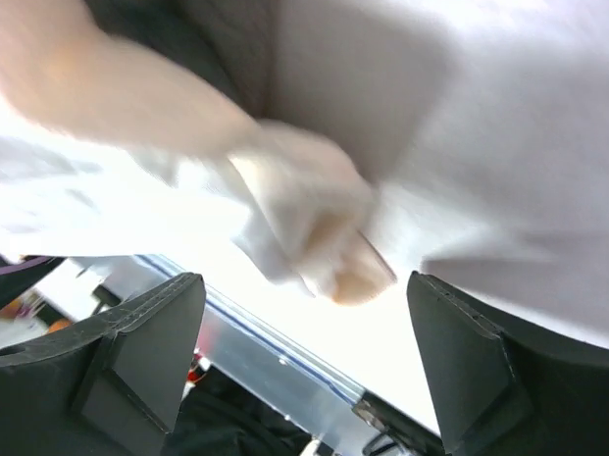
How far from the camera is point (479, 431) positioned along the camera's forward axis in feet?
0.299

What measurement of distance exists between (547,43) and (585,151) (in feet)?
0.085

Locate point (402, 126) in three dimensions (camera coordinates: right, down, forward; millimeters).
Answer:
(27, -28, 106)

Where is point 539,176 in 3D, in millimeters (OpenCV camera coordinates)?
(58, -13, 93)

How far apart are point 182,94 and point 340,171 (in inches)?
1.64

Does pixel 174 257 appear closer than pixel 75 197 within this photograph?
No

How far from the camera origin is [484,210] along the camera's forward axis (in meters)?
0.111

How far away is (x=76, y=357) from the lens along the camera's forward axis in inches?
2.75

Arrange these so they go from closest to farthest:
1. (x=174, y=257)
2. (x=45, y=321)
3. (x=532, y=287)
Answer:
(x=532, y=287) → (x=174, y=257) → (x=45, y=321)

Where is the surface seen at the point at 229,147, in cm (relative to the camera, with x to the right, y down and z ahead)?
(-1.6, -1.7, 8.4)

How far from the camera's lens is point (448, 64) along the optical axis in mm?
86

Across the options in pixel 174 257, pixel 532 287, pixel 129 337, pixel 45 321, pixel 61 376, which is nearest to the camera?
pixel 61 376

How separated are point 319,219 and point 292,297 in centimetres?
15.2

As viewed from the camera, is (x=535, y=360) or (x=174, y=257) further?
(x=174, y=257)

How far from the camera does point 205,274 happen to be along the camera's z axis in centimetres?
34.6

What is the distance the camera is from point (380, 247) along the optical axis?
0.509ft

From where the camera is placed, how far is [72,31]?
2.88 inches

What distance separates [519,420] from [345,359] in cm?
22.5

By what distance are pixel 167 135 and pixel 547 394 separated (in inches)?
3.32

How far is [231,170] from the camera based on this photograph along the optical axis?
0.088 meters

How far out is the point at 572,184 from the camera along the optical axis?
0.296 feet

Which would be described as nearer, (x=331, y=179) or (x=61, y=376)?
(x=61, y=376)
